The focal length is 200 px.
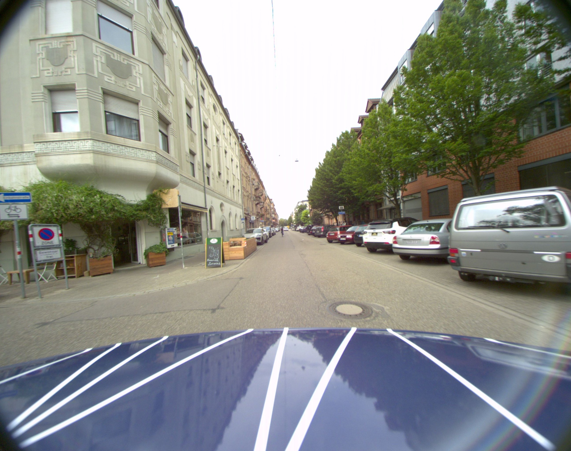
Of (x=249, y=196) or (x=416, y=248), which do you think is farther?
(x=249, y=196)

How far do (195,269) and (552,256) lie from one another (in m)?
10.1

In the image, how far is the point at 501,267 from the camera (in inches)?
151

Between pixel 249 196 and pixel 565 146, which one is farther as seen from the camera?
pixel 249 196

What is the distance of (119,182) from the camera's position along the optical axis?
8185mm

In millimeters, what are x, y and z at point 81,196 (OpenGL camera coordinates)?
(-7573, 1153, -7412)

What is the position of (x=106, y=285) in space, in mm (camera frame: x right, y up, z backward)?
(-6360, -2027, -7071)

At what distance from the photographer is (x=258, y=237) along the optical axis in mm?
17939

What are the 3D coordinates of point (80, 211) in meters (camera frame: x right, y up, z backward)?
(-7.22, 0.56, -7.04)

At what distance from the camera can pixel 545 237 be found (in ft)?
10.9

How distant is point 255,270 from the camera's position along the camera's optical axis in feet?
25.9

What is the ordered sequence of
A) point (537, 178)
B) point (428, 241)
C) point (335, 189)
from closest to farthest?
1. point (428, 241)
2. point (537, 178)
3. point (335, 189)

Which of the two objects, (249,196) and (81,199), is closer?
(81,199)

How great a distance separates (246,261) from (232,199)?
16134 millimetres

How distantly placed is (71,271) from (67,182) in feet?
11.2

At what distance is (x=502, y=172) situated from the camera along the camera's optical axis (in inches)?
488

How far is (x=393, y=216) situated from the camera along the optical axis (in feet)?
83.8

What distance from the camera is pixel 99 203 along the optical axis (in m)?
7.57

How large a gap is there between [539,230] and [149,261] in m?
12.1

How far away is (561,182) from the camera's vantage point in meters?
9.91

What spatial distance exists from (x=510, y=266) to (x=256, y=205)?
4617 centimetres

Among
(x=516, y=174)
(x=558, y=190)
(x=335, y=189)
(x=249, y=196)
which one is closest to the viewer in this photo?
(x=558, y=190)

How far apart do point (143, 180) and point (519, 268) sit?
1173cm
